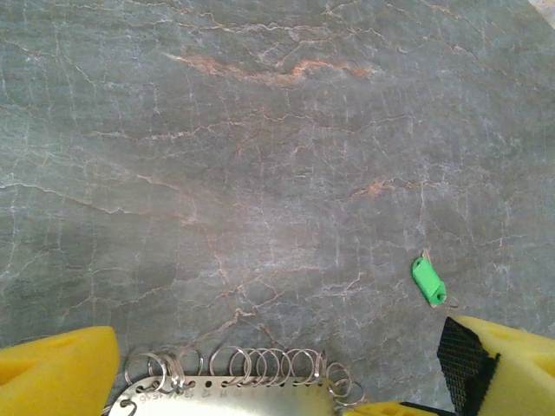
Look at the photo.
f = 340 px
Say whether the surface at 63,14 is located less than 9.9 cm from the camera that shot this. No
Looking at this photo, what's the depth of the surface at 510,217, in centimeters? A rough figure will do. 39
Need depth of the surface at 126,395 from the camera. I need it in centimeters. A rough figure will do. 18
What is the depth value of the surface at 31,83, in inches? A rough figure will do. 7
